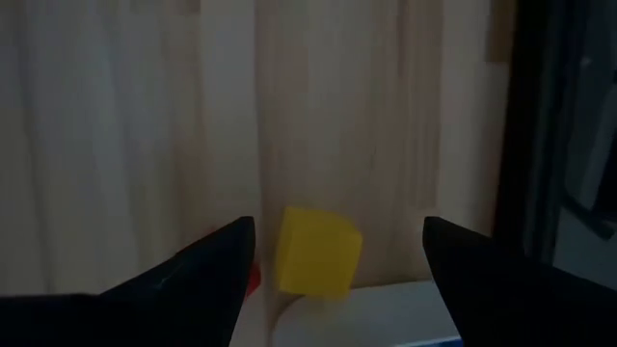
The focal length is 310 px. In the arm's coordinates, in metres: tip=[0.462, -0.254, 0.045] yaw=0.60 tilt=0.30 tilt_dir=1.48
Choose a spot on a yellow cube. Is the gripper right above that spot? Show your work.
Yellow cube: at (320, 241)
Spot straight below the gripper: (313, 198)
Gap right in the picture ≈ -0.003 m
Gap up in the picture ≈ -0.011 m
Picture right, in the arm's axes = (cos(yaw), sin(yaw)) = (cos(0.60), sin(0.60)) = (0.825, 0.565)
Picture up, in the arm's axes = (-sin(yaw), cos(yaw)) = (-0.565, 0.825)
Move = gap right · picture right + gap up · picture up = -0.003 · (0.825, 0.565) + (-0.011) · (-0.565, 0.825) = (0.004, -0.011) m
New position = tip + move = (0.462, -0.254) + (0.004, -0.011) = (0.466, -0.265) m
Distance to move = √(0.004² + (-0.011)²) = 0.012 m
Lined up (within 0.02 m)? 0.012 < 0.02, so yes
